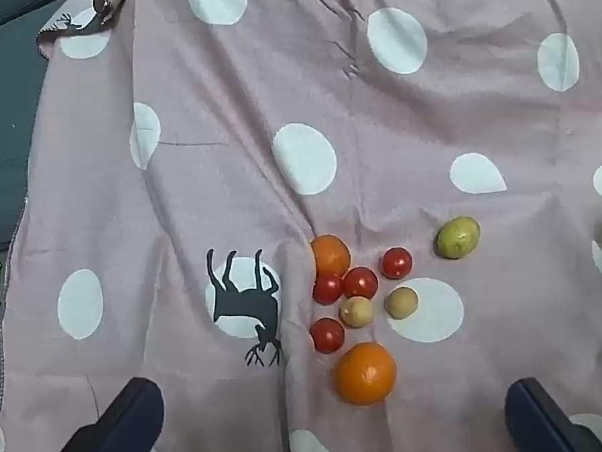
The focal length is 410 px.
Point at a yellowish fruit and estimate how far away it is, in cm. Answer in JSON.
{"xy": [403, 302], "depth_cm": 34.4}
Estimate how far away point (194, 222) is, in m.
0.35
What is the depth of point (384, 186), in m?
0.41
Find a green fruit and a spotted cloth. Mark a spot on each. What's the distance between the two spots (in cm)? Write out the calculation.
Green fruit: at (458, 236), depth ≈ 37.6 cm
Spotted cloth: at (291, 76), depth ≈ 38.8 cm
Offset across the image ≈ 23.2 cm
Depth offset = 38.8 − 37.6 = 1.2 cm
Straight-line distance = √(offset across the image² + depth offset²) = √(23.2² + 1.2²) = 23.2 cm
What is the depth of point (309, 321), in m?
0.33
